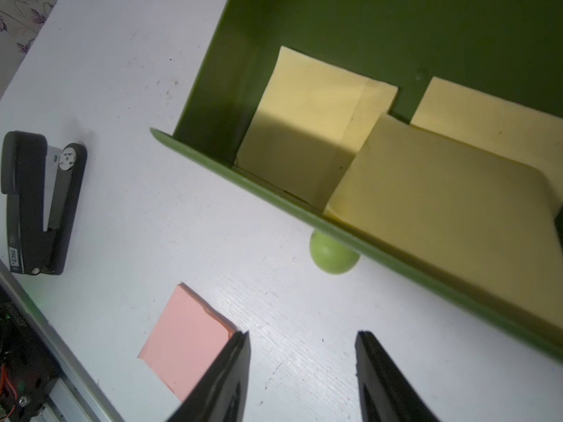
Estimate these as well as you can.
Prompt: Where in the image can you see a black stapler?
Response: (38, 204)

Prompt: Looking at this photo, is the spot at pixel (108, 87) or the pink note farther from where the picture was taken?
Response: spot at pixel (108, 87)

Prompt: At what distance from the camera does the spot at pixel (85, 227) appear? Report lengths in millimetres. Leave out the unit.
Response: 297

